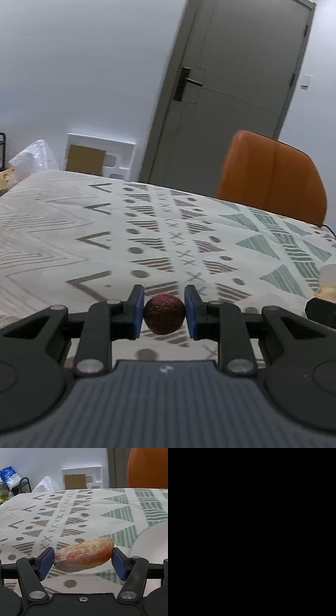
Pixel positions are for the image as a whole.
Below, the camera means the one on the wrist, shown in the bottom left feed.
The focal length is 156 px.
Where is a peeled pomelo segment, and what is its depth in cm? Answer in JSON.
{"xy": [84, 554], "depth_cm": 12.6}
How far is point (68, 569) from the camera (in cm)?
12.6
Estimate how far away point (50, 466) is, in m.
1.74
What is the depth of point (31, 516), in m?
0.40
